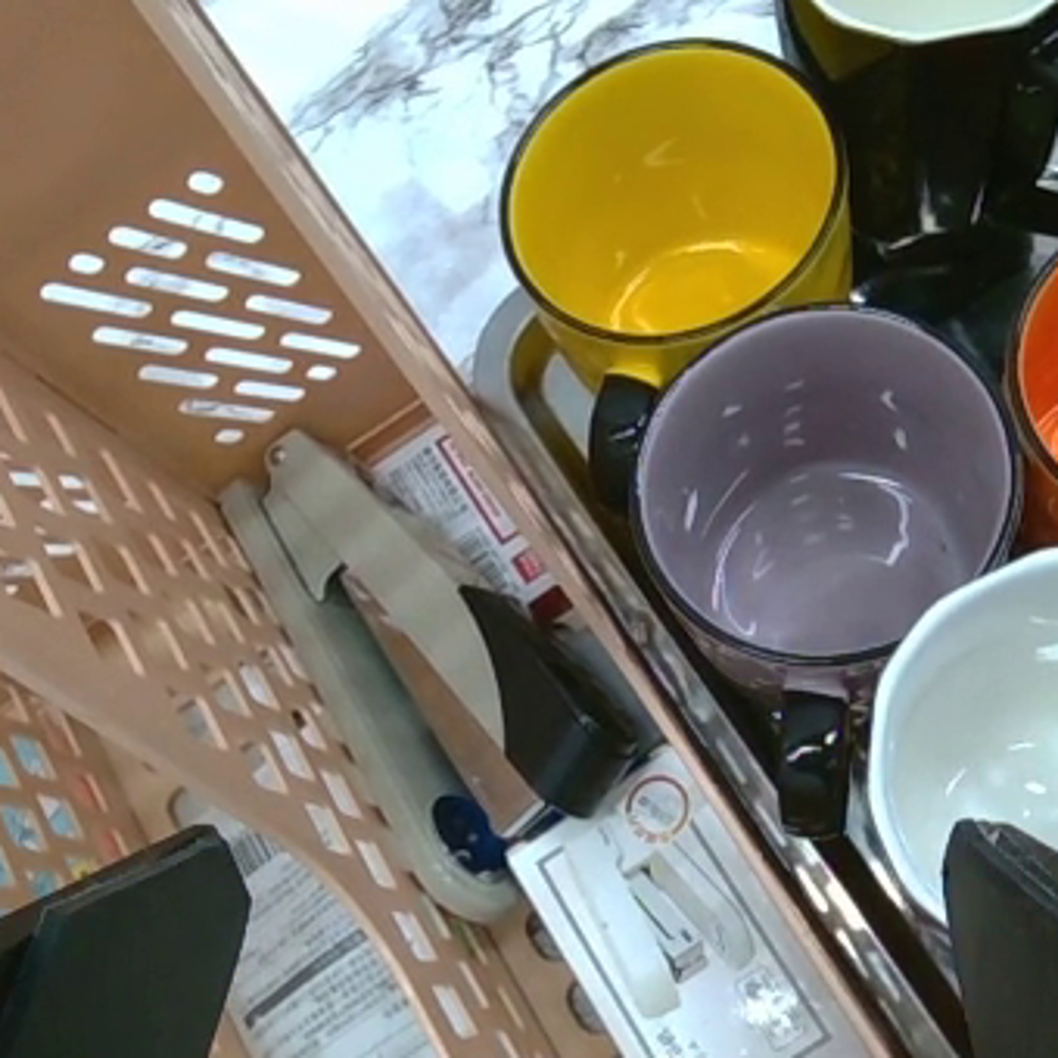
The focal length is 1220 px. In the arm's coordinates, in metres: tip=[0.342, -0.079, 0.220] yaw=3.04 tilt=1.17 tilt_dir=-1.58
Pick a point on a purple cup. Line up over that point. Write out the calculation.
Purple cup: pixel (829, 483)
Where the gripper would land: (747, 955)
Error right in the image ≈ 0.026 m
Error up in the image ≈ 0.134 m
Image right, in the arm's axes = (cos(yaw), sin(yaw)) = (cos(3.04), sin(3.04)) = (-0.995, 0.101)
Image up, in the arm's axes = (-sin(yaw), cos(yaw)) = (-0.101, -0.995)
Move = error right · image right + error up · image up = 0.026 · (-0.995, 0.101) + 0.134 · (-0.101, -0.995) = (-0.039, -0.131) m
Goal = tip + move = (0.342, -0.079) + (-0.039, -0.131) = (0.303, -0.210) m
Distance to move = √((-0.039)² + (-0.131)²) = 0.137 m
Lined up to begin with (within 0.02 m)? 0.137 ≥ 0.02, so no
